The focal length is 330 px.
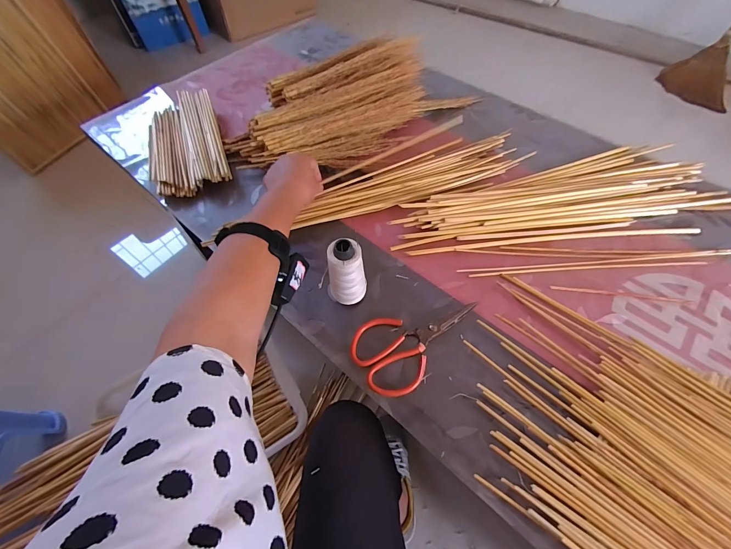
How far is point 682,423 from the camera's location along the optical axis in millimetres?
383

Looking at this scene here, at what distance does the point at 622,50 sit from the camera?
1.74m

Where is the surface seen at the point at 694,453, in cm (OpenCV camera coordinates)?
(36.7, 19.9, 37.0)

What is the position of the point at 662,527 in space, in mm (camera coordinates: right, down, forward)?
(300, 255, 335)

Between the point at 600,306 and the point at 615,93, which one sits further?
the point at 615,93

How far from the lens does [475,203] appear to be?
0.56m

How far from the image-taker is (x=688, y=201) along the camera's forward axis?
57.1 cm

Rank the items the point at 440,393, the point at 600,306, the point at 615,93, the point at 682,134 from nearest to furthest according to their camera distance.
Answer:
the point at 440,393 → the point at 600,306 → the point at 682,134 → the point at 615,93

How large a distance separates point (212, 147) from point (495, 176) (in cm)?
54.0

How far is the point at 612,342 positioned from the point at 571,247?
0.548 feet

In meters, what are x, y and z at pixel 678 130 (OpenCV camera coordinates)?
(1.444, -0.664, 1.531)

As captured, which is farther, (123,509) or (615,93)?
(615,93)

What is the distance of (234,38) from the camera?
1797 mm

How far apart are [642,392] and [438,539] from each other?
0.57 m

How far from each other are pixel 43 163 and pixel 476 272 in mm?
1652

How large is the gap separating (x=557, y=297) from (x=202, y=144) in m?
0.68

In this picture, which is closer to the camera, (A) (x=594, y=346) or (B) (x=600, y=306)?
(A) (x=594, y=346)

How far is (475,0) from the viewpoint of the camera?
1946 mm

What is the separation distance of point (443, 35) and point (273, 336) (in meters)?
2.26

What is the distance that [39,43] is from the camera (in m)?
1.20

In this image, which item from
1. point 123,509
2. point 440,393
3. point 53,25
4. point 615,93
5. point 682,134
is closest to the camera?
point 123,509

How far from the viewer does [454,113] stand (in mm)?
728

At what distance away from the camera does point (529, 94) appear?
6.661ft
